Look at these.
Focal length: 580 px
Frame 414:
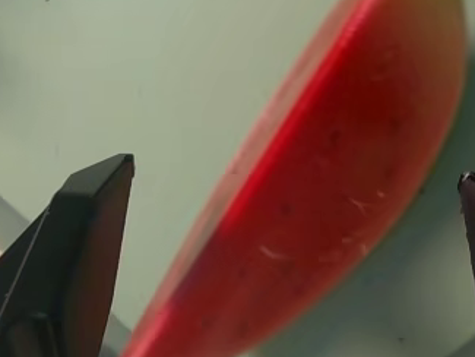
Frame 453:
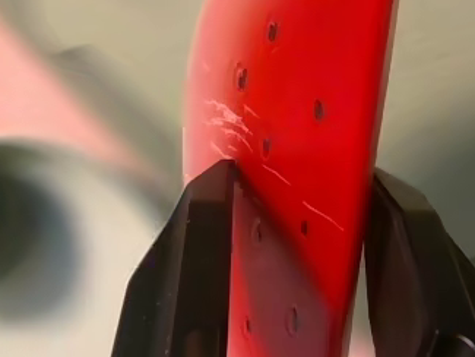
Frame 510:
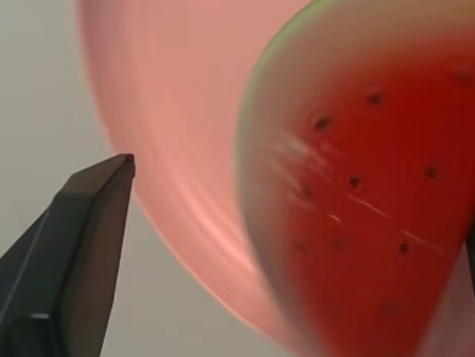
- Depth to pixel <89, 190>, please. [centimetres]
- 11 centimeters.
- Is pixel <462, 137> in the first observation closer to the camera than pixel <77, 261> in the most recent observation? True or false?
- False.
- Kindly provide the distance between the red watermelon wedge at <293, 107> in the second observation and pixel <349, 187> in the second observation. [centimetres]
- 2 centimeters.
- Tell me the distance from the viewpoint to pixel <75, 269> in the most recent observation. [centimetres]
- 9 centimeters.
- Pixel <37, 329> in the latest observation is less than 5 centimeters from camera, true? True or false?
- False.
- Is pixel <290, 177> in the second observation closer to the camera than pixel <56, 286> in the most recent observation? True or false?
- False.
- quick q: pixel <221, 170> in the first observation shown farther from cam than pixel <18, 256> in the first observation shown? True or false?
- True.
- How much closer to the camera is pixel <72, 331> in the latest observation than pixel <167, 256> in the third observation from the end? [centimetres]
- 12 centimeters.
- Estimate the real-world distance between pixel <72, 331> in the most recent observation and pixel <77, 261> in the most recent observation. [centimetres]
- 1 centimeter.
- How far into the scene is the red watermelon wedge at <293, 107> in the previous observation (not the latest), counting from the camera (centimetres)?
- 10 centimeters.
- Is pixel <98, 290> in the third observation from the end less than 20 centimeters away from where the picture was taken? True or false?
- True.
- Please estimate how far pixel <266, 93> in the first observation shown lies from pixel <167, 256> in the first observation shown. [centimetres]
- 7 centimeters.
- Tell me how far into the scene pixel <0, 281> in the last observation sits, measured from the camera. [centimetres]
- 9 centimeters.
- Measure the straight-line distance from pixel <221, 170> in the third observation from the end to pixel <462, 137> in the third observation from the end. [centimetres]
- 7 centimeters.
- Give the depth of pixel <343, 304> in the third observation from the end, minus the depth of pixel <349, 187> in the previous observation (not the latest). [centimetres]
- 9 centimeters.
